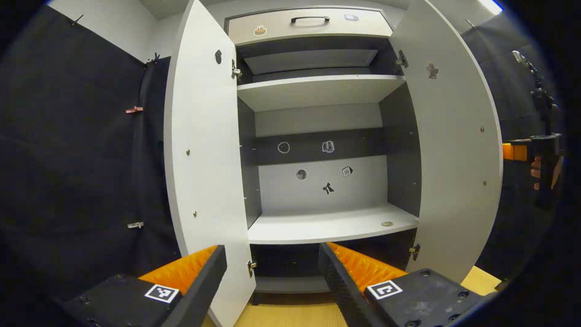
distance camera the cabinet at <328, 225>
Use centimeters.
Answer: 56
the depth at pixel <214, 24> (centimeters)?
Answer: 32
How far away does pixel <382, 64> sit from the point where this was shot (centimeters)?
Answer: 56
